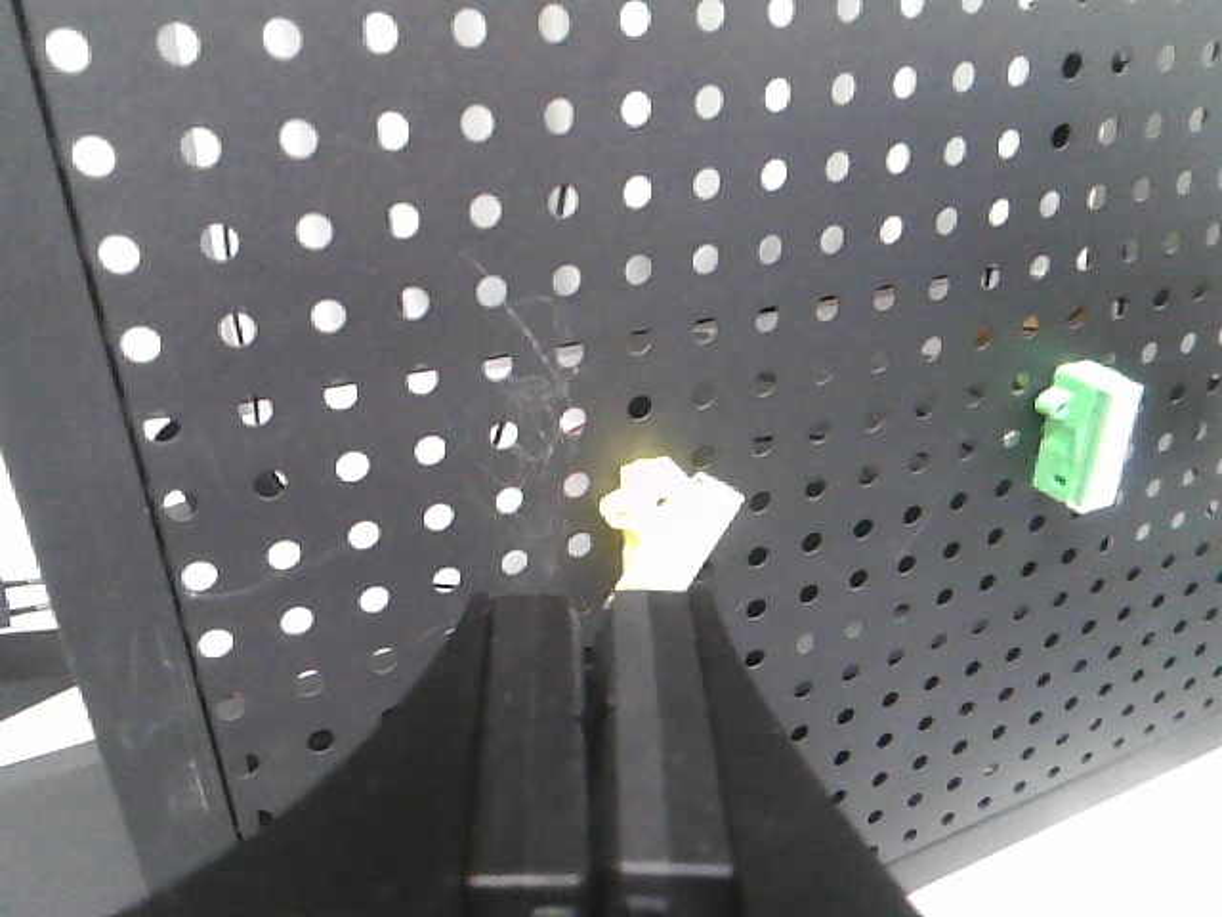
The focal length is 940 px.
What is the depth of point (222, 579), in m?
0.189
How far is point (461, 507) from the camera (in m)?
0.202
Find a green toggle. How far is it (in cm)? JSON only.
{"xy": [1085, 436], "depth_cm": 24.6}
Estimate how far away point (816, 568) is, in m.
0.247
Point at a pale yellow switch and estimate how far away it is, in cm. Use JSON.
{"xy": [669, 526], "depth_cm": 20.8}
